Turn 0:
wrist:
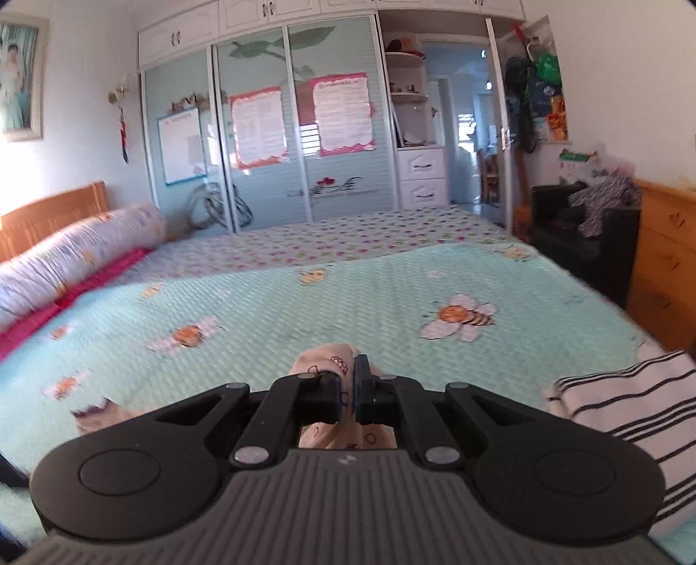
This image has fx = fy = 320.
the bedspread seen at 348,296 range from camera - 2 ft
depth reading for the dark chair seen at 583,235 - 4 ft
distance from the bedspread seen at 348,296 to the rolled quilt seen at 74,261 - 3 ft
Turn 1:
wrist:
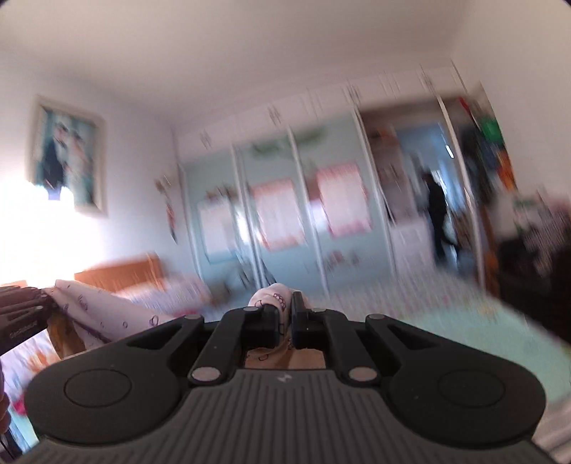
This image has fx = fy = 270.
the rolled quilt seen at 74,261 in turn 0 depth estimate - 3 ft
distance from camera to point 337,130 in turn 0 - 7 ft
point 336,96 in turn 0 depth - 7 ft
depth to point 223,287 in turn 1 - 9 ft
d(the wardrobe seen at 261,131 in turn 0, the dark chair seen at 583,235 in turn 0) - 7 ft
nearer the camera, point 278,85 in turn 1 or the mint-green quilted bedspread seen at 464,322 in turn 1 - The mint-green quilted bedspread seen at 464,322 in turn 1
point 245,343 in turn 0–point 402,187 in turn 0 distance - 6 ft
